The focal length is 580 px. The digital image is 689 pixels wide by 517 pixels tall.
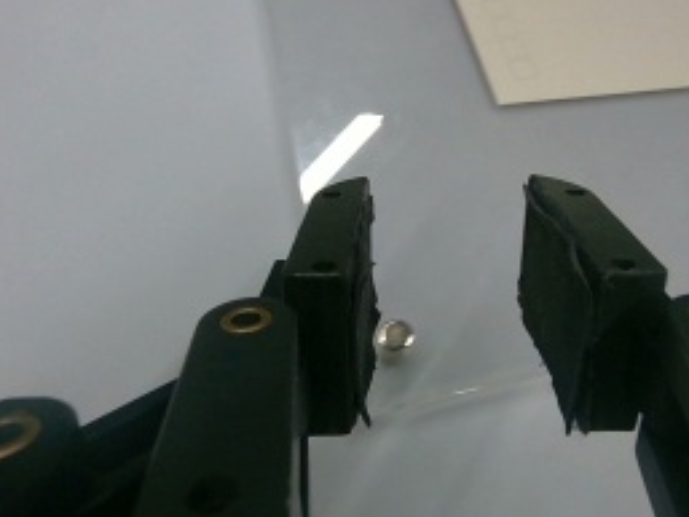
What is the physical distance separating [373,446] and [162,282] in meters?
0.07

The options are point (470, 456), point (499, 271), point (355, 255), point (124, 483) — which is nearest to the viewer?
point (124, 483)

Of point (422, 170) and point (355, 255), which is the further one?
point (422, 170)

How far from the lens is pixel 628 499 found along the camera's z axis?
13.5cm

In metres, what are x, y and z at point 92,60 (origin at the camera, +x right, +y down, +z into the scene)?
(-0.078, -0.063, 0.192)

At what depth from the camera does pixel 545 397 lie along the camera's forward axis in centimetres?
14.6

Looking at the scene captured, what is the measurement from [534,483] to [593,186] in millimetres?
94

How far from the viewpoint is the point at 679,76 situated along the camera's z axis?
0.20 m

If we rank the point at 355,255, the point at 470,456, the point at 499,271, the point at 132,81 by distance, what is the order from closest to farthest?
1. the point at 355,255
2. the point at 470,456
3. the point at 499,271
4. the point at 132,81

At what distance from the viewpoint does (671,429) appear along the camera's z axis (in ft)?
0.22

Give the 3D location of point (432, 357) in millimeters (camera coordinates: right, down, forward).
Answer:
(23, 26, 150)

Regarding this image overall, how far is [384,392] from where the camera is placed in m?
0.15

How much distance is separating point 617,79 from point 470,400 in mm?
133

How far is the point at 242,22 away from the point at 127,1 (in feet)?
0.13

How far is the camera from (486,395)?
0.15 m

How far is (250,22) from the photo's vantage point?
20.3cm

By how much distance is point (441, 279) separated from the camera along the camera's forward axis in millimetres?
161

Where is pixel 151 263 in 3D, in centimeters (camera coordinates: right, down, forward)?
(-5.0, 0.1, 16.0)

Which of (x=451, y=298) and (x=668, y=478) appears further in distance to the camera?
(x=451, y=298)

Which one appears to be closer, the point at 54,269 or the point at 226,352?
the point at 226,352

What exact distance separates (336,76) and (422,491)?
13.1 centimetres

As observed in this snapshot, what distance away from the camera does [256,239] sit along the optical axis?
16.5cm

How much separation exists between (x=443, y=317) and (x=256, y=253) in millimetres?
54
